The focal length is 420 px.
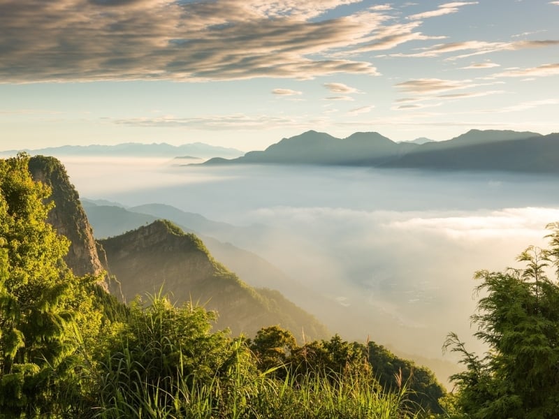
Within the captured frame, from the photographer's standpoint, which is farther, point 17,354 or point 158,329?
point 17,354

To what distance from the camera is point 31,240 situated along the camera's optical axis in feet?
45.1

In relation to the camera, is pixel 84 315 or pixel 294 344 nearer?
pixel 84 315

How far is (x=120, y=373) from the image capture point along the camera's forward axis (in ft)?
19.3

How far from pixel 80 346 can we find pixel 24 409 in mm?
4064

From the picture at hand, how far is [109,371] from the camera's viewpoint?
602cm

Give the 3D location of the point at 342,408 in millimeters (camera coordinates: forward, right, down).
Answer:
(6133, 912, 2911)

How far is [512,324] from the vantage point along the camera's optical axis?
13641 millimetres

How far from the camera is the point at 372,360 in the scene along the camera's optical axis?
49219 mm

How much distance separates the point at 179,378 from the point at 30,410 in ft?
18.3

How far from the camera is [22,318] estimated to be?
11133 mm

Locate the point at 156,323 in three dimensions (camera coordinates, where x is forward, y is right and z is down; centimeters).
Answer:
(662, -193, 180)

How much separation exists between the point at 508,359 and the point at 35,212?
16.8 meters

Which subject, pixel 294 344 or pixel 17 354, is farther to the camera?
pixel 294 344

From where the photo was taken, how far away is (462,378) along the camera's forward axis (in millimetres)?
15375

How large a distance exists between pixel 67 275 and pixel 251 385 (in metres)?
12.9

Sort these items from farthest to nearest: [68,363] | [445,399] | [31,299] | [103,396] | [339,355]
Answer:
[339,355]
[445,399]
[31,299]
[68,363]
[103,396]

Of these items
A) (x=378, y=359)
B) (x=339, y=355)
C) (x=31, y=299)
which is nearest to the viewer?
(x=31, y=299)

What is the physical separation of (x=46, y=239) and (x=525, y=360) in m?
16.2

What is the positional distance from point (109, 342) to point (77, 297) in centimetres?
1182

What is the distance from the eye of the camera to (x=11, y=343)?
33.4 ft

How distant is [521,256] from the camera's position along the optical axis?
1470 centimetres

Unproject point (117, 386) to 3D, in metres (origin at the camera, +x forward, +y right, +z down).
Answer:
(5.71, -2.21, 2.41)
